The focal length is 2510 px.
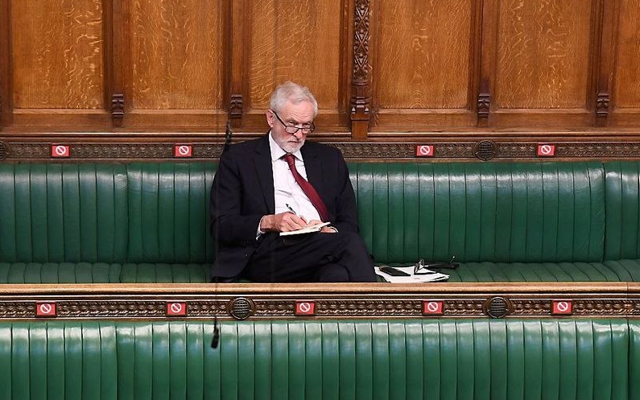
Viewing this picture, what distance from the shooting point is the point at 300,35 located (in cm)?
1388

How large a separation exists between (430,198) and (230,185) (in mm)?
1389

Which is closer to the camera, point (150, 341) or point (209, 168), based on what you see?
point (150, 341)

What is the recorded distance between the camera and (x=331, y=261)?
38.9 ft

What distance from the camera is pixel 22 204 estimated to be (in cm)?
1304

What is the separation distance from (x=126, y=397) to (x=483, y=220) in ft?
12.7

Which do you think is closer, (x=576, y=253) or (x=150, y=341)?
(x=150, y=341)

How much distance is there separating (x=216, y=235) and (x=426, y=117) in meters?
2.25

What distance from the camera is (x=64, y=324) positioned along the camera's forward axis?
10071 millimetres

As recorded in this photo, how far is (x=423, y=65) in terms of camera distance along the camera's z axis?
46.3 ft

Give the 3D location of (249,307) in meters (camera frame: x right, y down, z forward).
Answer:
(-0.29, 0.44, 10.24)

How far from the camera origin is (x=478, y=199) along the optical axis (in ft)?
44.2

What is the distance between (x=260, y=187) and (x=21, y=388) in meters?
2.89

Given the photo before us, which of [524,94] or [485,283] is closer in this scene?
[485,283]

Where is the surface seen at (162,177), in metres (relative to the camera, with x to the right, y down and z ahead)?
(-0.83, -0.12, 13.22)

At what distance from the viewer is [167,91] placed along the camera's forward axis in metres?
13.9

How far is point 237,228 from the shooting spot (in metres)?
12.2

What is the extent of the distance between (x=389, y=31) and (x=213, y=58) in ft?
3.27

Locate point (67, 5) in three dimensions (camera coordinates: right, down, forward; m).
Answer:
(-1.37, -1.06, 13.59)

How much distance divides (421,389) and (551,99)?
172 inches

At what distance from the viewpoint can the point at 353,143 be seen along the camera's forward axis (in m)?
13.8
